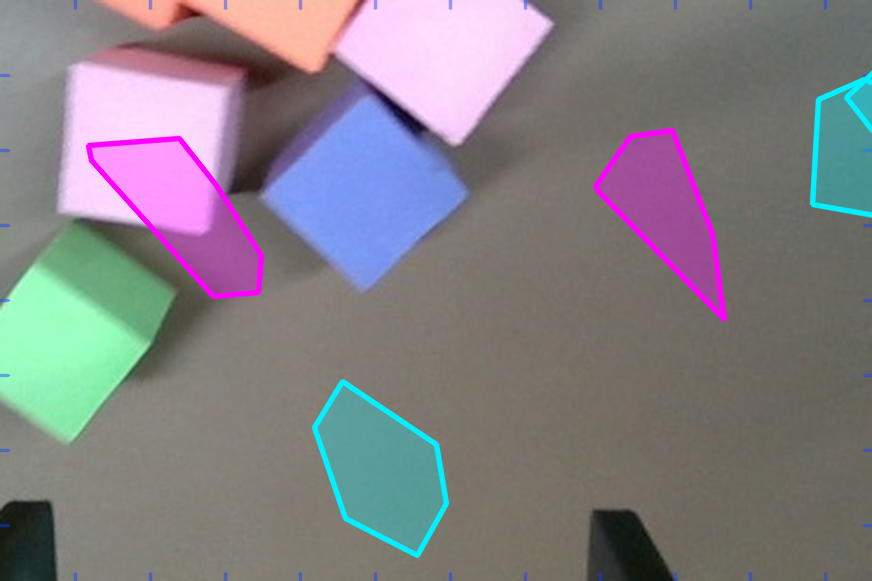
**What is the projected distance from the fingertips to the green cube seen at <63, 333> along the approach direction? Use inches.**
Roughly 8.5 inches

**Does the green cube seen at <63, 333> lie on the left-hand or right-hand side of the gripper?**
Left

